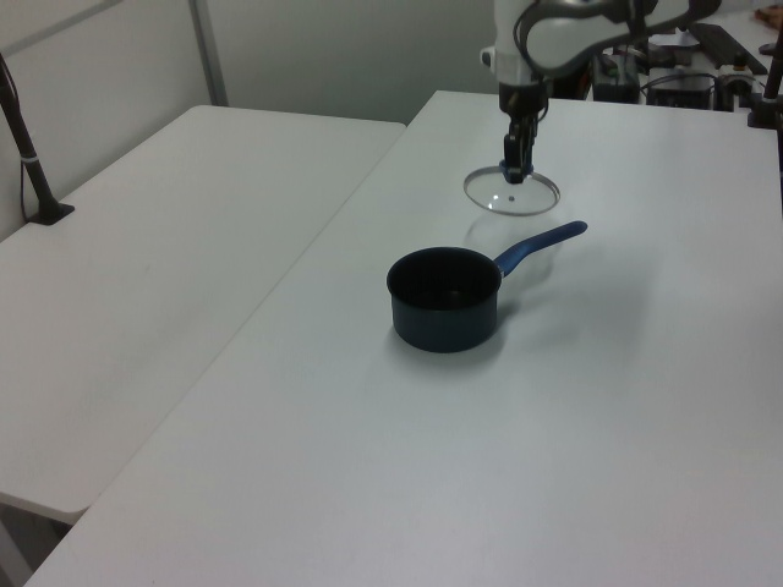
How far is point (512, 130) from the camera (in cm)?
120.2
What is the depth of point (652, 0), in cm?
92.2
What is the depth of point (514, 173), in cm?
125.0
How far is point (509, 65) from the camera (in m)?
1.14
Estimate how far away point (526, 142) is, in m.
1.22
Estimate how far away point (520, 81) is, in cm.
114.5
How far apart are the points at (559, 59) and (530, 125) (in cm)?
21.7
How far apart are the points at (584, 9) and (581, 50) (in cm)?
5.2
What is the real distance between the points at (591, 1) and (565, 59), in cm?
9.2
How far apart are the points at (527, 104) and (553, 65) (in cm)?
16.4
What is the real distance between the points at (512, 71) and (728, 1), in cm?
32.5
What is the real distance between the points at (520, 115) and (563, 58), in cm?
19.2
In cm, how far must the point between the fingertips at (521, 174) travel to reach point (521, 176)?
3.8
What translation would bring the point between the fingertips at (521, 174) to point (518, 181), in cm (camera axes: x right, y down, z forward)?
-1.2, 1.8, -3.6
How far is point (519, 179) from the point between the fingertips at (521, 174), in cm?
4.4
